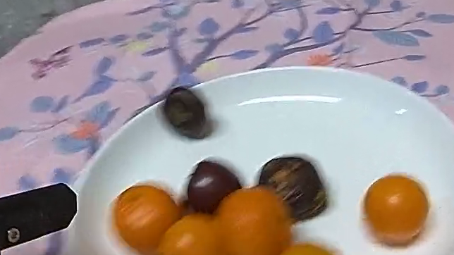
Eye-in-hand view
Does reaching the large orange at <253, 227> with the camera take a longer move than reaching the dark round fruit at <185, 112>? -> no
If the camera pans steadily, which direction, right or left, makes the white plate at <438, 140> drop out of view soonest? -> left
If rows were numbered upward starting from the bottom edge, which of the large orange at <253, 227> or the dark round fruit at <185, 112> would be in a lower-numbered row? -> the large orange
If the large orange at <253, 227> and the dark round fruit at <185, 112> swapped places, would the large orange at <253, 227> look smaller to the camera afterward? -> yes
